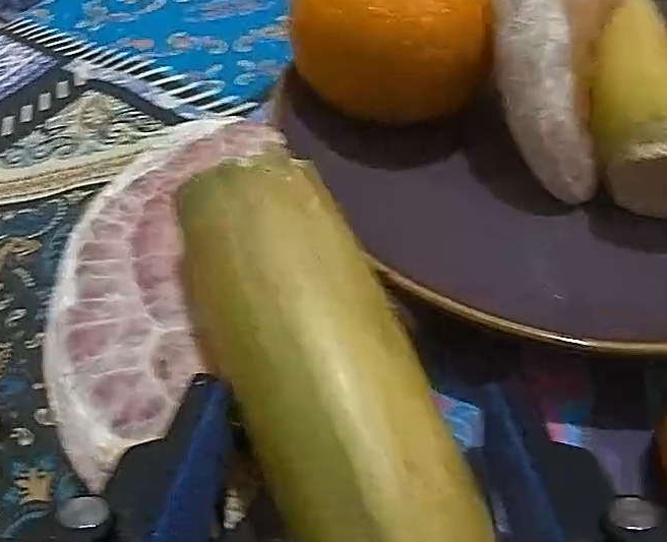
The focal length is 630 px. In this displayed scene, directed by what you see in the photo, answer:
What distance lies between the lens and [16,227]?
19.7 cm

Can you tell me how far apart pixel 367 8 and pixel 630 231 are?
0.317 ft

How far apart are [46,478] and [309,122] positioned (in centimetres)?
12.7

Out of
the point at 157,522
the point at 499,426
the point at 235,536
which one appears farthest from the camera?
the point at 235,536

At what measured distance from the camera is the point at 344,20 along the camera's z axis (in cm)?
16.6

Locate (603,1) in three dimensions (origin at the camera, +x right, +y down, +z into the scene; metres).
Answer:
(0.086, -0.086, 0.175)

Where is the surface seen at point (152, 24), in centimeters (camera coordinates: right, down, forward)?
(-8.7, -11.6, 27.5)

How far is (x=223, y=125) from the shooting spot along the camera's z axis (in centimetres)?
17.6

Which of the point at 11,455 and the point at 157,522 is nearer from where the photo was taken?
the point at 157,522

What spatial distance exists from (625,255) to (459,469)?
0.292ft

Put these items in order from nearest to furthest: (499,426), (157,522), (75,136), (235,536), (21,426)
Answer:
(157,522) → (499,426) → (235,536) → (21,426) → (75,136)

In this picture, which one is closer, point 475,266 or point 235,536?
point 235,536

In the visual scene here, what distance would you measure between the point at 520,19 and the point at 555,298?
73 millimetres

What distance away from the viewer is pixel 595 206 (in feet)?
0.557

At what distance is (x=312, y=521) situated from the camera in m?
0.099

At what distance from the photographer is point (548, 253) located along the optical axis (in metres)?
0.161

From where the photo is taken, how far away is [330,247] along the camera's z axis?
11.9 centimetres

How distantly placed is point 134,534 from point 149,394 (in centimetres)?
5.6

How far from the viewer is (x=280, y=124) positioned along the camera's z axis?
181mm

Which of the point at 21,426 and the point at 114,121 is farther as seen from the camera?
the point at 114,121

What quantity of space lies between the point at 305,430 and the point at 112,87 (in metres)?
0.197

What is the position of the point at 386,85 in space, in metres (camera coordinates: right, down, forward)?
(0.015, -0.052, 0.172)

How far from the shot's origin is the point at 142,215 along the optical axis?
6.14 inches
